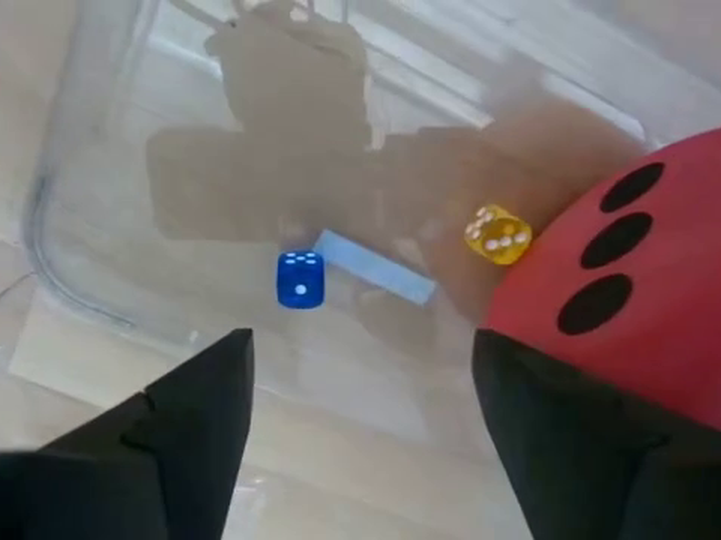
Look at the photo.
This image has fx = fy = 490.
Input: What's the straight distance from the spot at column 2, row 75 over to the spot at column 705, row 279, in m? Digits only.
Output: 0.173
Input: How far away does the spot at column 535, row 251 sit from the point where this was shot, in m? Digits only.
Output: 0.145
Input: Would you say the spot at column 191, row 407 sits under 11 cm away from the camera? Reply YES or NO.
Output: YES.
